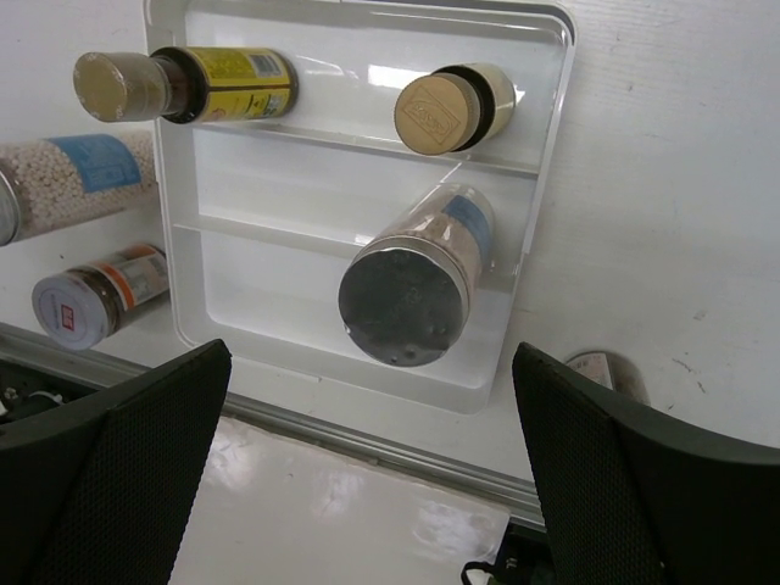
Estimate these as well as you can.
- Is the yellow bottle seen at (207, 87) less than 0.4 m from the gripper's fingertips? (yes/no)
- Yes
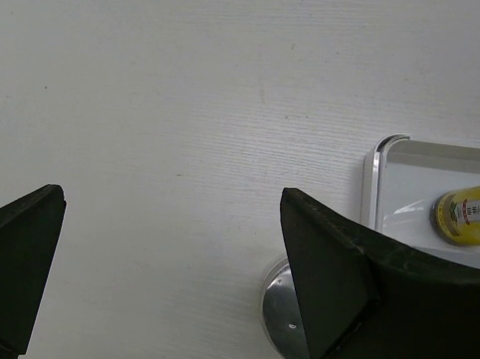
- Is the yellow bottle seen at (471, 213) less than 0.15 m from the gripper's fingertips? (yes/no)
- No
